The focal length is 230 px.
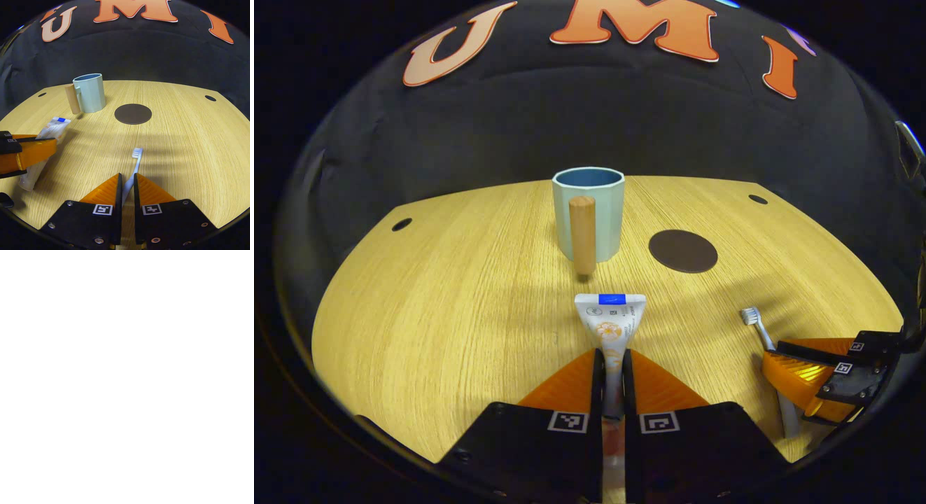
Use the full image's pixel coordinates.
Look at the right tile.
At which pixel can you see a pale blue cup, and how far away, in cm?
(588,216), 20.2 cm

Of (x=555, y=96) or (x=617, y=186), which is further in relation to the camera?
(x=555, y=96)

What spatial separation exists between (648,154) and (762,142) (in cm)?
38.2

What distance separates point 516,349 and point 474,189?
51.5 centimetres

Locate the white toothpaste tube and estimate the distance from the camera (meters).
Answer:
[610,324], 0.141 meters

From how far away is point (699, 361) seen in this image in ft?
0.565

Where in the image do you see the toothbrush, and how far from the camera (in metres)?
(755,318), 0.194 metres

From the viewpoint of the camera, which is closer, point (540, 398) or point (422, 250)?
point (540, 398)

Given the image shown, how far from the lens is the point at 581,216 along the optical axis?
0.201 meters

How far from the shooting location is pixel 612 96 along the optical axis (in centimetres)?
38.0

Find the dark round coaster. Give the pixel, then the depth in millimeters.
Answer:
(683,251), 302 millimeters

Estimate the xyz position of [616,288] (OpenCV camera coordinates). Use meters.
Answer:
(0.031, 0.047, 0.254)

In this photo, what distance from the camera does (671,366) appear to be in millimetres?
172

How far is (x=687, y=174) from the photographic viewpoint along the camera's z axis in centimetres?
55.1

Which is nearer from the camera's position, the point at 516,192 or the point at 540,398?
the point at 540,398

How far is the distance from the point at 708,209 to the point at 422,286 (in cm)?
54.0

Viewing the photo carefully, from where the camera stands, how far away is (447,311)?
226 millimetres

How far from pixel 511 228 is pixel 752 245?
419 millimetres

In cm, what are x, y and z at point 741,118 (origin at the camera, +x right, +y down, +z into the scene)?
(39.2, -41.5, 39.3)

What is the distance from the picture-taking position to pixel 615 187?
0.760ft

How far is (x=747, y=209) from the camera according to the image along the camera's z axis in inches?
16.59
